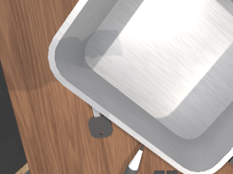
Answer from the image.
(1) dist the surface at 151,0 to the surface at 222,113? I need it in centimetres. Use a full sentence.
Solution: The real-world distance between the surface at 151,0 and the surface at 222,113 is approximately 14.9 centimetres.
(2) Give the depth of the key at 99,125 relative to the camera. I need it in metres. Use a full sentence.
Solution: From the viewpoint of this photo, the key at 99,125 is 0.307 metres away.
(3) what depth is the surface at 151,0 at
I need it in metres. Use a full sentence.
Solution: The estimated depth of the surface at 151,0 from the camera is 0.271 metres.
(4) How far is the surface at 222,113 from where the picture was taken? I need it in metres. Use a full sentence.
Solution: The z-distance from the camera to the surface at 222,113 is 0.273 metres.
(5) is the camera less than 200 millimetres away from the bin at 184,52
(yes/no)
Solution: No
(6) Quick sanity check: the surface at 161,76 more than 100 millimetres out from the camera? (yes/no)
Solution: Yes
